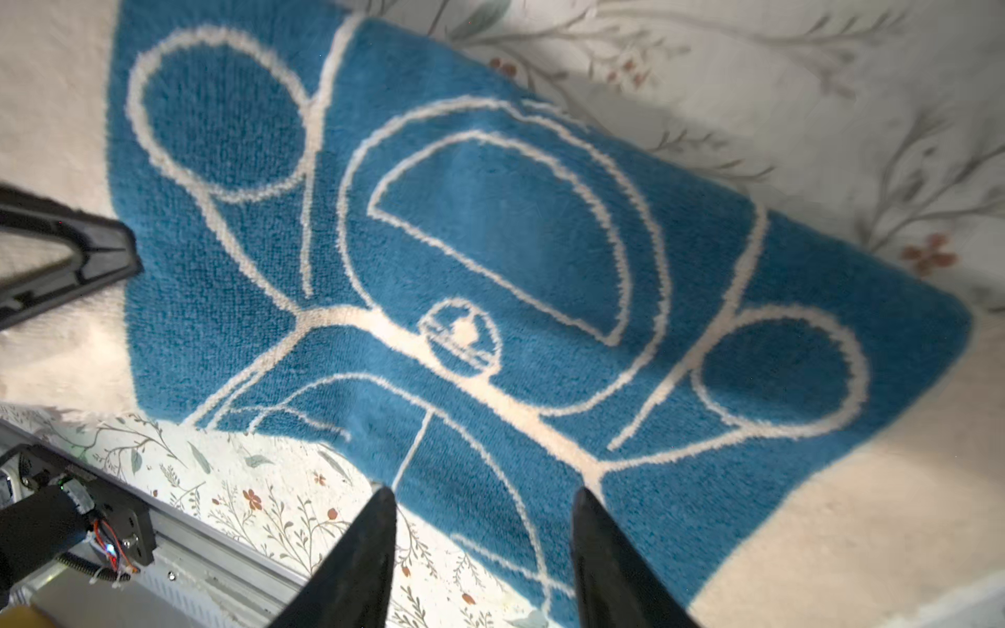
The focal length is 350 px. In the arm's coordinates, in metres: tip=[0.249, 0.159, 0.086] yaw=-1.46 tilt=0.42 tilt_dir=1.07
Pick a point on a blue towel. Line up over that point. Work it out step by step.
Blue towel: pixel (437, 284)
Going straight down, the gripper lands at: (531, 400)
Offset right in the image ≈ -0.035 m
Offset up in the image ≈ 0.047 m
Image right, in the arm's axes = (cos(yaw), sin(yaw)) = (cos(-1.46), sin(-1.46)) = (0.111, -0.994)
Image up, in the arm's axes = (-sin(yaw), cos(yaw)) = (0.994, 0.111)
Move = offset right * image right + offset up * image up = -0.035 * (0.111, -0.994) + 0.047 * (0.994, 0.111) = (0.043, 0.040) m
Target = tip + move = (0.249, 0.159) + (0.043, 0.040) = (0.292, 0.199) m
Length of the move = sqrt(0.043^2 + 0.040^2) = 0.059 m
Already lined up (within 0.02 m)? 0.059 >= 0.02, so no
